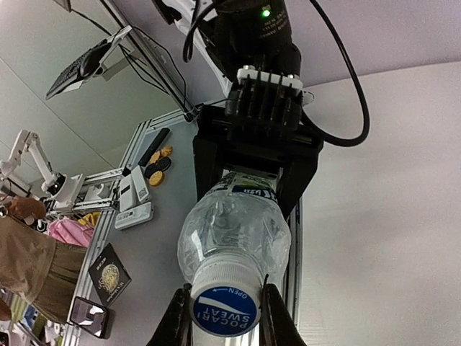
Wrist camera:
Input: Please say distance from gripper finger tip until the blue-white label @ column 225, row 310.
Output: 1 centimeter.
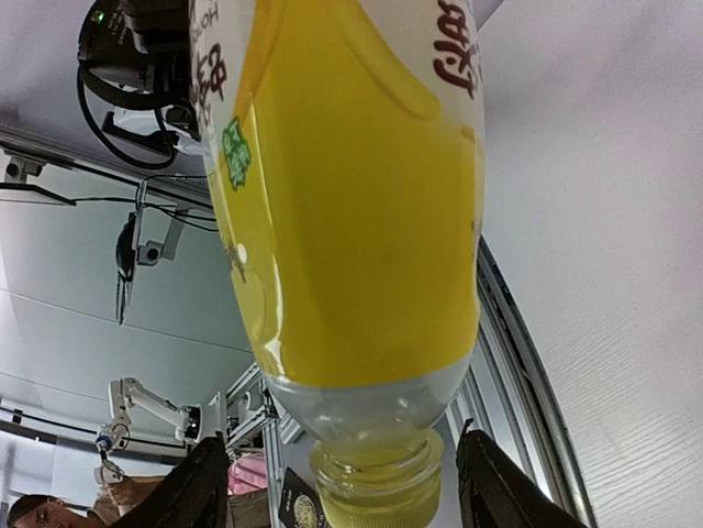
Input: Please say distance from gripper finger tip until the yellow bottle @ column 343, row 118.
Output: 8 centimeters.
